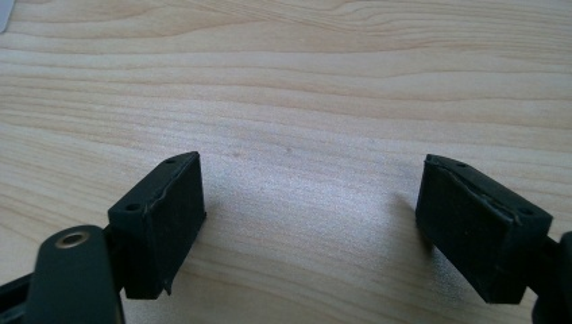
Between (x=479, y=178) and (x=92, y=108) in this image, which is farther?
(x=92, y=108)

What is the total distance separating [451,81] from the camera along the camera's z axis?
131 mm

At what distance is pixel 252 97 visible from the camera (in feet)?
0.42

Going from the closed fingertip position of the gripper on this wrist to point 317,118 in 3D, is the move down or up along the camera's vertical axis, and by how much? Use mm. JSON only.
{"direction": "up", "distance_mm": 25}

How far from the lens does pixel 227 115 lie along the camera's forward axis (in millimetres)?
122

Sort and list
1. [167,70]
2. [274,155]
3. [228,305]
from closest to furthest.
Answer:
[228,305] → [274,155] → [167,70]

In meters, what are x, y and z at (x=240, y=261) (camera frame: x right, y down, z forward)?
(-0.014, 0.032, 0.095)

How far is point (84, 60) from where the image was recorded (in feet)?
0.45

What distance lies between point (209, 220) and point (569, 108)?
6.12 inches

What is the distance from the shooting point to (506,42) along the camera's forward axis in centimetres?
14.4

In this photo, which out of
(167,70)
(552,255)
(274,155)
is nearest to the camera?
(552,255)

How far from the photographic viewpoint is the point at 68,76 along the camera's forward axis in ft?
0.43

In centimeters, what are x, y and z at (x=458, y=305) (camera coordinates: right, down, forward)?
(5.3, 4.4, 8.9)

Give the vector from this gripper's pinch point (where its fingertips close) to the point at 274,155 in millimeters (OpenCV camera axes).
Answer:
(-13, -9, 1)

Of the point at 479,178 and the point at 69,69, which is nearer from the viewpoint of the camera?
the point at 479,178

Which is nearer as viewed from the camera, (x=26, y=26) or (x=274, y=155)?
(x=274, y=155)

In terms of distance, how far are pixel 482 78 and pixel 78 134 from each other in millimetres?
176

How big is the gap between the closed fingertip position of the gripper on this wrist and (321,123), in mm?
24

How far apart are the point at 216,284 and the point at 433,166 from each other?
0.242ft

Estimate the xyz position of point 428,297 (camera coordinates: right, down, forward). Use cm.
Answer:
(4.4, 4.2, 9.0)

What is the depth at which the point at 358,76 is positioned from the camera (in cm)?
13.3

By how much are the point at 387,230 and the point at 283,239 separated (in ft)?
0.12

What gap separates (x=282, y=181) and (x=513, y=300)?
0.235ft

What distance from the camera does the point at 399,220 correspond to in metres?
0.10

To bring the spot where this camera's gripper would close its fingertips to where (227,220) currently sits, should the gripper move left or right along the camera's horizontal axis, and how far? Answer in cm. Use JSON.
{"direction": "left", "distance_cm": 2.9}

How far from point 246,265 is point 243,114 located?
0.06m

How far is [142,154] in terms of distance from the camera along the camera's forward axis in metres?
0.11
